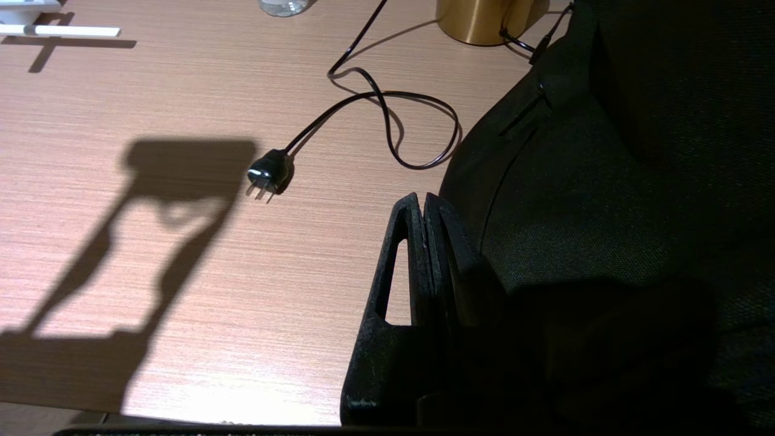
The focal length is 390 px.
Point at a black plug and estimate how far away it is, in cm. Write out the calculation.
Pixel: (270, 170)
Opposite edges: (247, 174), (289, 174)
Apparent size = 289 − 247 = 42 px
Real size ≈ 3.8 cm
Depth = focal length × real size / apparent size = 390 × 3.8 / 42 = 35.3 cm
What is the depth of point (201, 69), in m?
0.447
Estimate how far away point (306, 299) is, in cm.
31.8
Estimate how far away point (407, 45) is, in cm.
46.6
